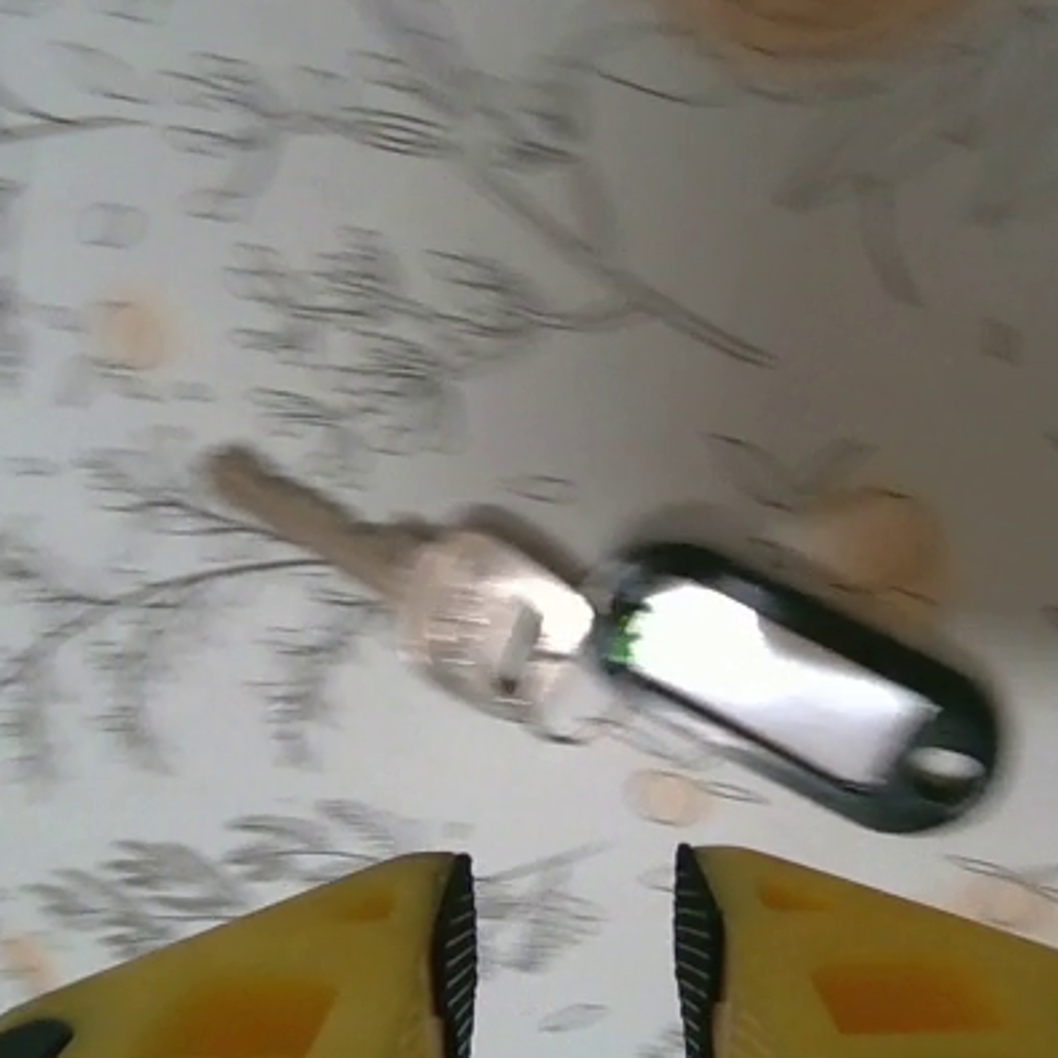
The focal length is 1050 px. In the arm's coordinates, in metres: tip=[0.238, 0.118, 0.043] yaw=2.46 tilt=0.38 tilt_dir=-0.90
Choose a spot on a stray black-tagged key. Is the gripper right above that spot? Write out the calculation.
Stray black-tagged key: pixel (770, 673)
Where the gripper would land: (675, 707)
Error right in the picture ≈ 0.011 m
Error up in the picture ≈ 0.007 m
Picture right, in the arm's axes = (cos(yaw), sin(yaw)) = (cos(2.46), sin(2.46)) = (-0.777, 0.630)
Picture up, in the arm's axes = (-sin(yaw), cos(yaw)) = (-0.630, -0.777)
Move = error right × picture right + error up × picture up = 0.011 × (-0.777, 0.630) + 0.007 × (-0.630, -0.777) = (-0.013, 0.001) m
Target = tip + move = (0.238, 0.118) + (-0.013, 0.001) = (0.225, 0.119) m
Length of the move = √((-0.013)² + 0.001²) = 0.013 m
Lined up (within 0.02 m)? 0.013 < 0.02, so yes
